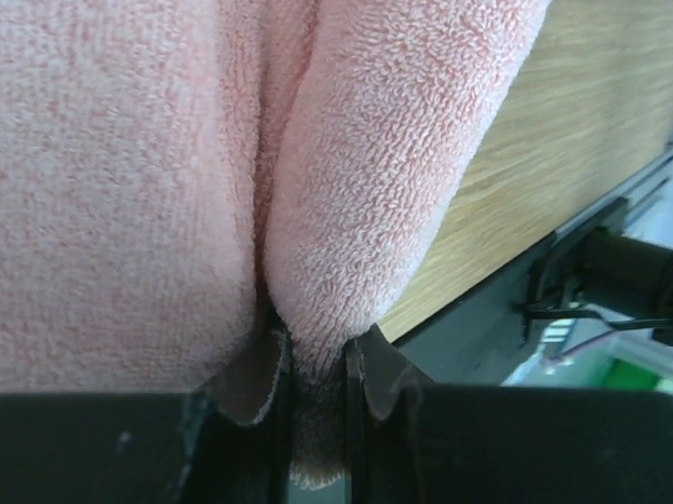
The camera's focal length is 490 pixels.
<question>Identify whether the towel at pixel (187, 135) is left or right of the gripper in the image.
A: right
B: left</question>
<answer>B</answer>
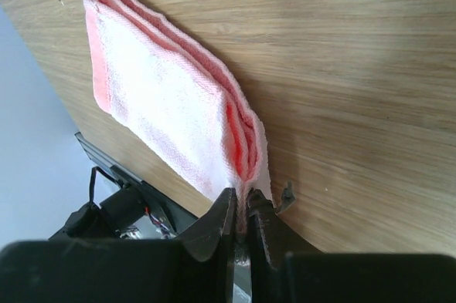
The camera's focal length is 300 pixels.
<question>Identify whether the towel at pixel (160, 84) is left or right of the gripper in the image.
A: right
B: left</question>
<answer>B</answer>
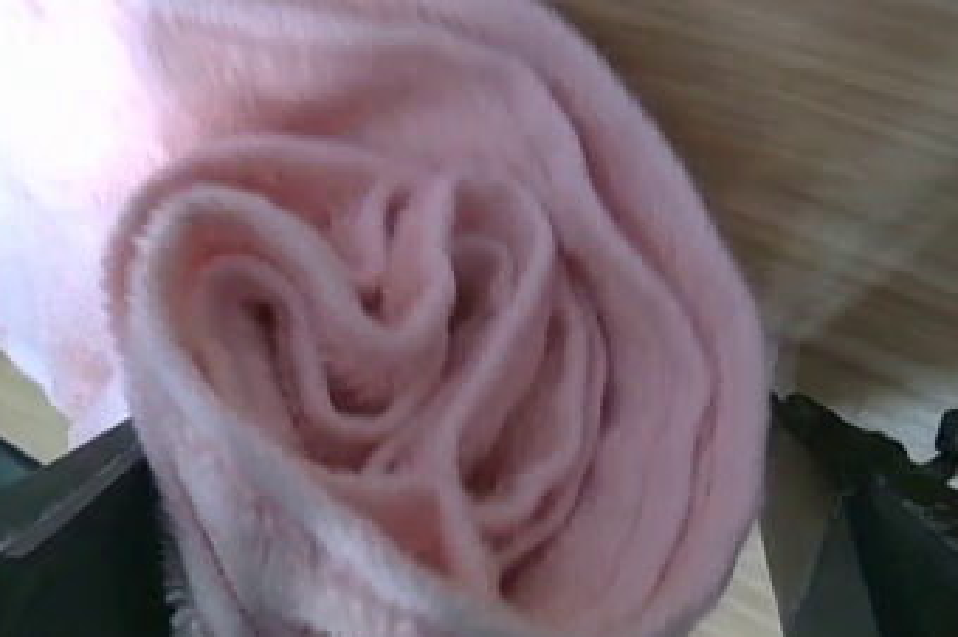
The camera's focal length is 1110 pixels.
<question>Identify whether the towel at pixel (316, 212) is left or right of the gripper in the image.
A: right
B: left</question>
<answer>B</answer>
